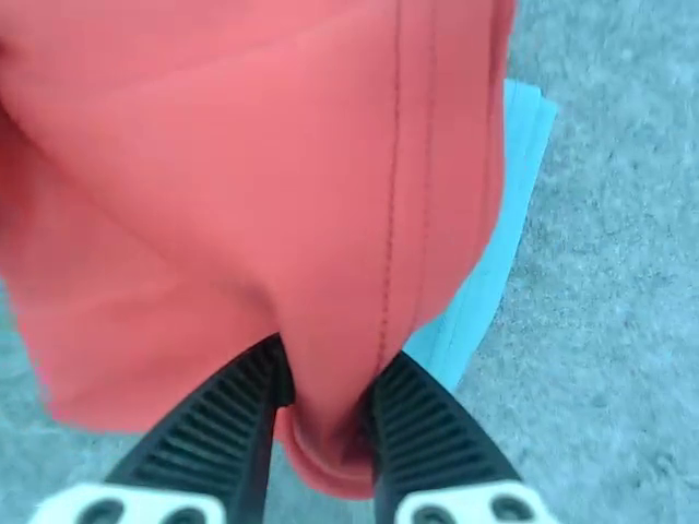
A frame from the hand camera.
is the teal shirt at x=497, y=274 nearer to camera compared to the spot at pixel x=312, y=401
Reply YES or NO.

NO

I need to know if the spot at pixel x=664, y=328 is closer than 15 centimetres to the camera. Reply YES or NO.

NO

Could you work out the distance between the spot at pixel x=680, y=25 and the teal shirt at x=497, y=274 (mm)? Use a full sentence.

Measured in 3D, the distance from the spot at pixel x=680, y=25 to the teal shirt at x=497, y=274 is 171 millimetres.

